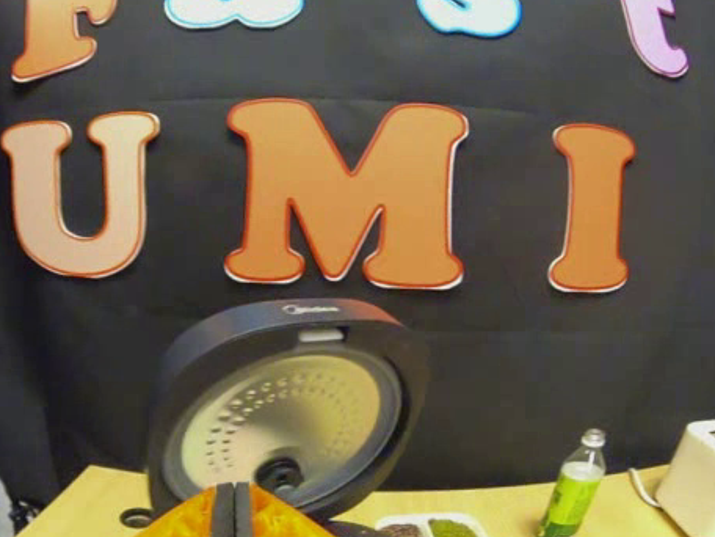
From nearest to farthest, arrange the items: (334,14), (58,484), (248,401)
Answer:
(248,401)
(334,14)
(58,484)

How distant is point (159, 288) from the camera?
2.487 ft

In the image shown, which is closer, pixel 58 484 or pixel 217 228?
pixel 217 228

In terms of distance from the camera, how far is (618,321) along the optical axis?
0.822 m

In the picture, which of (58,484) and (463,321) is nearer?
(463,321)

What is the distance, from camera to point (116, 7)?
2.261ft

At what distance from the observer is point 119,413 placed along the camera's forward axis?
2.671 ft

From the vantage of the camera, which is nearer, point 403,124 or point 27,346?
point 403,124

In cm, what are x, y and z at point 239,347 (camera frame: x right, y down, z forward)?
(-7.3, 5.6, 30.2)

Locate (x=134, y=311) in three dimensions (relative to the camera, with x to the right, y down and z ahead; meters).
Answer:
(-0.368, 0.082, 0.768)

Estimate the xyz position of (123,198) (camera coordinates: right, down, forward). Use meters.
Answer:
(-0.369, -0.131, 0.730)

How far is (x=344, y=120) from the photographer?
2.406 ft

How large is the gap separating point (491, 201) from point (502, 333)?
0.779 feet

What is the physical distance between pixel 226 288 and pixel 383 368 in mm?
441

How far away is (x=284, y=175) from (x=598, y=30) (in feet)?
2.257

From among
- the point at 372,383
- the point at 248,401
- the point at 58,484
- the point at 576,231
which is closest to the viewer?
the point at 248,401

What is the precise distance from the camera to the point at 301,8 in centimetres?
71.9

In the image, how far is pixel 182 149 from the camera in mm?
724

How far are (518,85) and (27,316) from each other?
1.023 m

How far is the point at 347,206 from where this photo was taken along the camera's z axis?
74.8 centimetres

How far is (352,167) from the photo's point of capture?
0.748 meters

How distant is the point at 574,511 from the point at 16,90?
1181mm

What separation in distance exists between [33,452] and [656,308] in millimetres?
1327
